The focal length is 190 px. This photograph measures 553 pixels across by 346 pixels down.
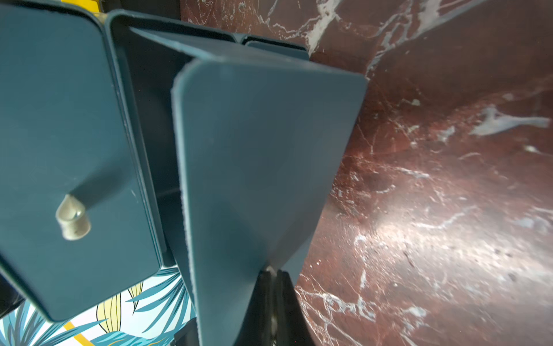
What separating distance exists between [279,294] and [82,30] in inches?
5.81

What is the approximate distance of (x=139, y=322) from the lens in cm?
60.5

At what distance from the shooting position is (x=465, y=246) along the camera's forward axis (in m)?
0.125

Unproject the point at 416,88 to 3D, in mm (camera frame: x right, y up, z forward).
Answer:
(95, 50, 127)

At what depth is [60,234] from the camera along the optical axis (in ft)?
0.405

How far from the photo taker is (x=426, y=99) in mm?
124

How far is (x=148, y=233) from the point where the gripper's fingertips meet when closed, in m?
0.122

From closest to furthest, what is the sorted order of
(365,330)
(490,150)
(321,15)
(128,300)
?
(490,150), (321,15), (365,330), (128,300)

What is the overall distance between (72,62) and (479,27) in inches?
8.28

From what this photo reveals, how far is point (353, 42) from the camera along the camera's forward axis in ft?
0.496

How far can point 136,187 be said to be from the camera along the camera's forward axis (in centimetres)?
14.1

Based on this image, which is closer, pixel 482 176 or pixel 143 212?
pixel 482 176

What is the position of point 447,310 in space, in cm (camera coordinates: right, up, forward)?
(12.8, -9.5, 14.1)

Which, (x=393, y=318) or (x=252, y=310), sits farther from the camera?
(x=393, y=318)

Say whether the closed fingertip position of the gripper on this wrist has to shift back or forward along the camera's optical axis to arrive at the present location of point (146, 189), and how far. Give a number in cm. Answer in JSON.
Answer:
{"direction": "forward", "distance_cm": 5.0}

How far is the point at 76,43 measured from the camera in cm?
9.6

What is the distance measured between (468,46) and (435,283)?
146 millimetres

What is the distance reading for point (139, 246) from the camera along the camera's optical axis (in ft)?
0.524

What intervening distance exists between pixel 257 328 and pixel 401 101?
0.151 metres

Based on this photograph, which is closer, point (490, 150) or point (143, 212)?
point (490, 150)

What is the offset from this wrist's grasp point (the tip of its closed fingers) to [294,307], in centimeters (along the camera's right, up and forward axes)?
(0.8, 0.5, -2.5)

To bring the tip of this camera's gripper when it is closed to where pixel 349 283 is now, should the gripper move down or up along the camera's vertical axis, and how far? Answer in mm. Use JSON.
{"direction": "down", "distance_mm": 62}

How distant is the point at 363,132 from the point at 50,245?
0.756ft

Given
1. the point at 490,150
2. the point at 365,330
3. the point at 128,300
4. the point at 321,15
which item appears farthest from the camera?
the point at 128,300

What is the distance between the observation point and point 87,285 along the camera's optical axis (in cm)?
14.6

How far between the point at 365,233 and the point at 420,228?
0.045 meters

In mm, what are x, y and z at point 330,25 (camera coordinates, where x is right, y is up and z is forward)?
(49, 113, 163)
